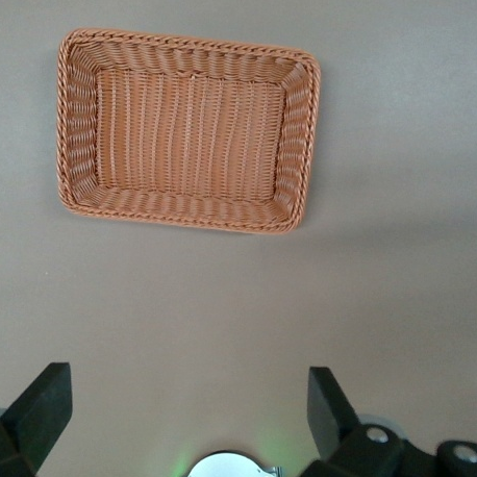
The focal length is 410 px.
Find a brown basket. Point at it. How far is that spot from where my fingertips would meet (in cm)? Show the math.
Where the fingertips would meet: at (190, 388), depth ≈ 16.4 cm
Brown basket: at (183, 131), depth ≈ 59.7 cm
Forward = object depth - fingertip depth = 59.7 - 16.4 = 43.3 cm
Right of the fingertips ≈ -3.7 cm
Down from the fingertips ≈ -21.6 cm
Distance = √(forward² + right² + down²) = √(43.3² + (-3.7)² + (-21.6)²) = 48.5 cm
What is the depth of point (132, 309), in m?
0.666
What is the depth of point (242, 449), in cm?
72.1
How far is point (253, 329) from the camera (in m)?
0.671
